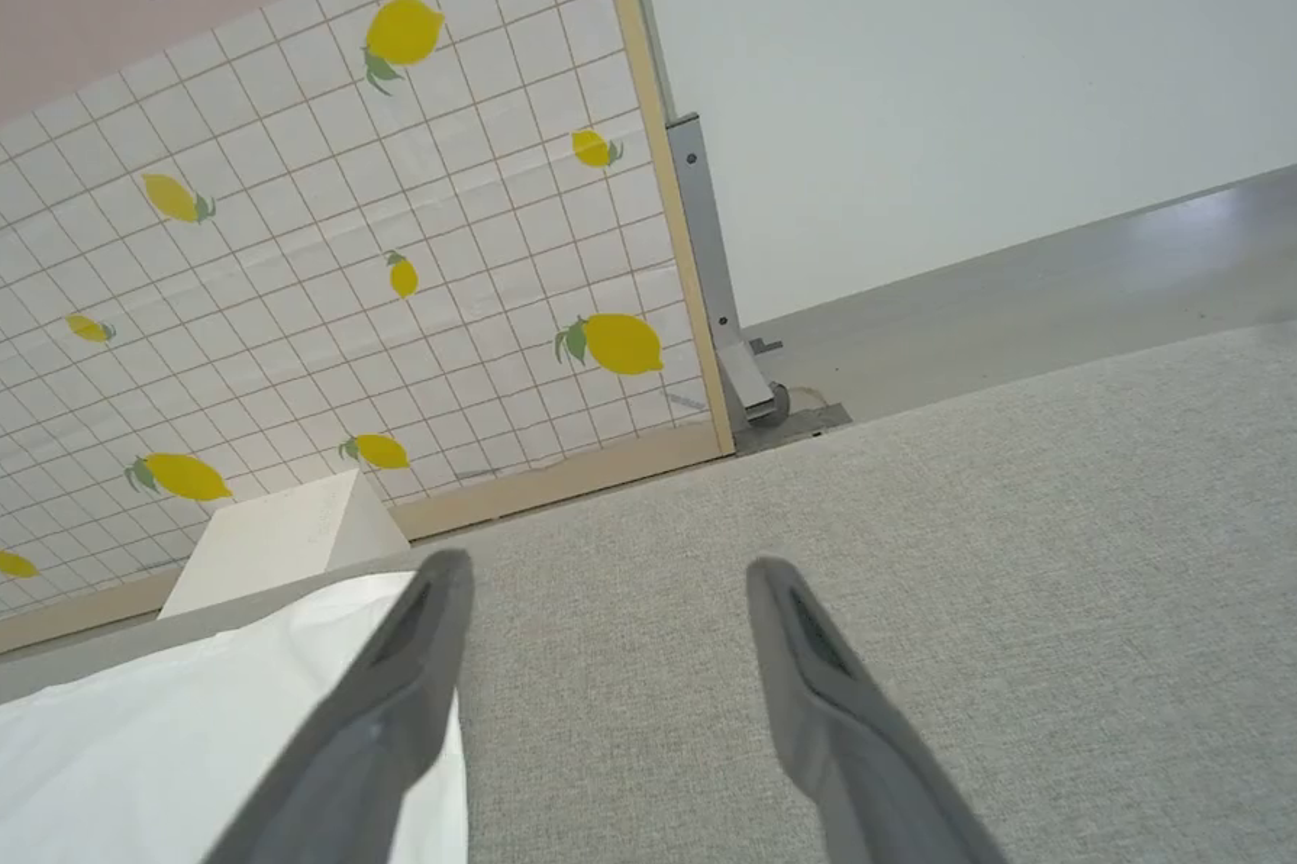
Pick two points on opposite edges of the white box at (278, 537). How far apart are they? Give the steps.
True size ≈ 25.6 cm
Edges: (185, 564), (386, 508)
Size in pixels = √((386 − 185)² + (564 − 508)²) = 209 px
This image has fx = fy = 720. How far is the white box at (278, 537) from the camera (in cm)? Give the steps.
Distance from the camera = focal length × true size / size in pixels = 720 × 25.6 / 209 = 88.2 cm
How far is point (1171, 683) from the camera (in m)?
0.218
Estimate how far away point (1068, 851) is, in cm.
19.1
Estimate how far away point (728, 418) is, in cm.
90.4
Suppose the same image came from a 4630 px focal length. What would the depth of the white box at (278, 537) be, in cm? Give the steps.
Distance from the camera = focal length × true size / size in pixels = 4630 × 25.6 / 209 = 567.1 cm
